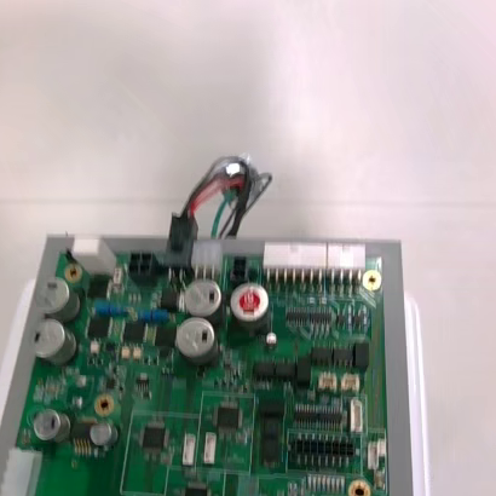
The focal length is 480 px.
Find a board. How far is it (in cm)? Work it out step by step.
Position in the image: (292, 432)
Edge pixels: (29, 383), (386, 413)
Apparent span = sqrt((386 - 29)^2 + (413 - 383)^2) = 358 px
Actual span: about 17.3 cm
Distance from the camera = focal length * actual span / apparent span = 480 * 17.3 / 358 = 23.2 cm
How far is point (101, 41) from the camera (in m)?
0.540
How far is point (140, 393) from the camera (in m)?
0.229
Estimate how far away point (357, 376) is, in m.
0.218
